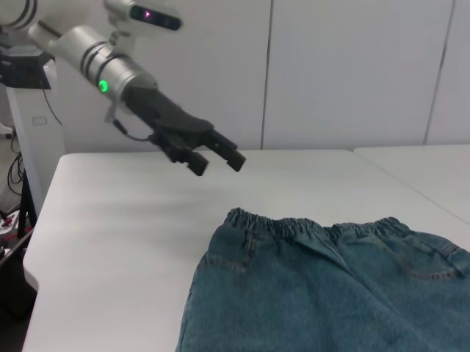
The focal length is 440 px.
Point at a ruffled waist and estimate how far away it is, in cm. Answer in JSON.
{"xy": [308, 228], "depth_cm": 54.5}
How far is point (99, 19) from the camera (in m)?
0.755
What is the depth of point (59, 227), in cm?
56.6
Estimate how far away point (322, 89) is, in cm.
89.9
